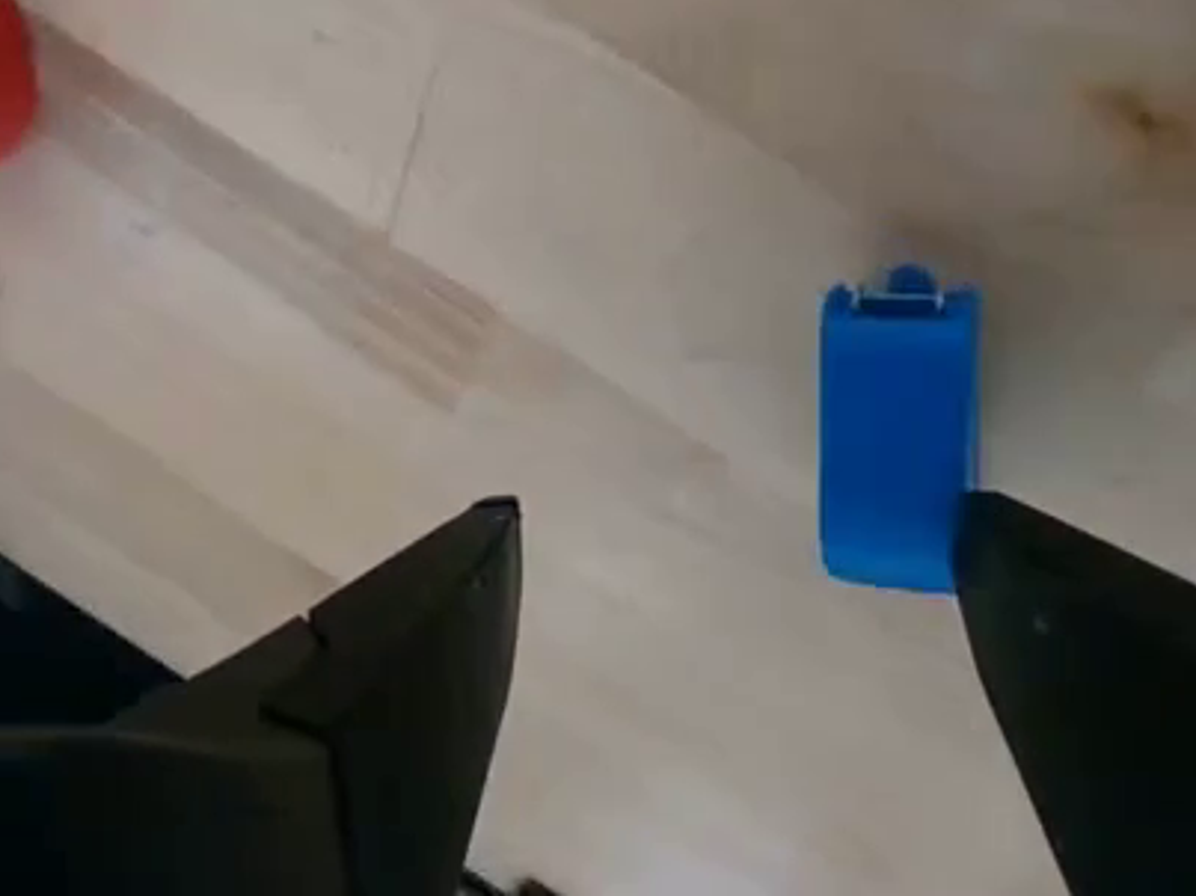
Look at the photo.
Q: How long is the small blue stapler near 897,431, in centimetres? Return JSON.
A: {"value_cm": 3.9}
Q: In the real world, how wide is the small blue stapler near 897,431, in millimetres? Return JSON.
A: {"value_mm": 18}
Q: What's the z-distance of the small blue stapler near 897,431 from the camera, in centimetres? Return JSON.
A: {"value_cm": 11.1}
